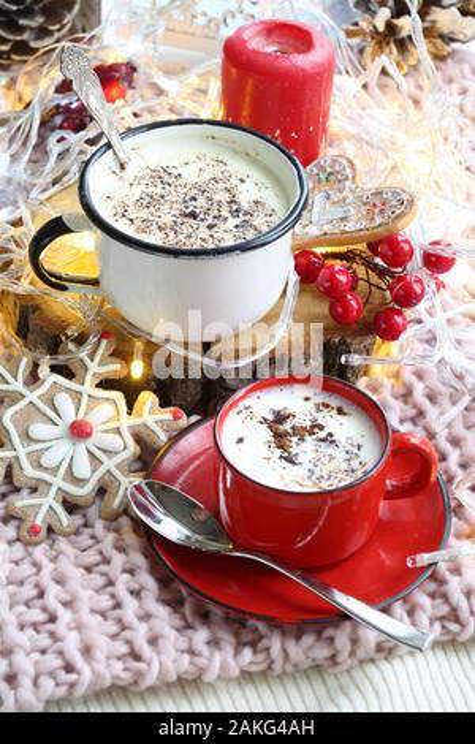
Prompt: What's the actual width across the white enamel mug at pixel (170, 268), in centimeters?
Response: My estimate is 8.3 centimeters.

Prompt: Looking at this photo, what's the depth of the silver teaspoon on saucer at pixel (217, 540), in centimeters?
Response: Approximately 65.6 centimeters.

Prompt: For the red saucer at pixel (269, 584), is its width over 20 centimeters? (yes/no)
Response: no

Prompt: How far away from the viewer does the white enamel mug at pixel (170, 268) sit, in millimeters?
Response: 684 millimeters, roughly.

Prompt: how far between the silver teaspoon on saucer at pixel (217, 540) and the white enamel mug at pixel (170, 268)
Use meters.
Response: The distance is about 0.104 meters.

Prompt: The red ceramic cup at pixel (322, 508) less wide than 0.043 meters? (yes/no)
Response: no

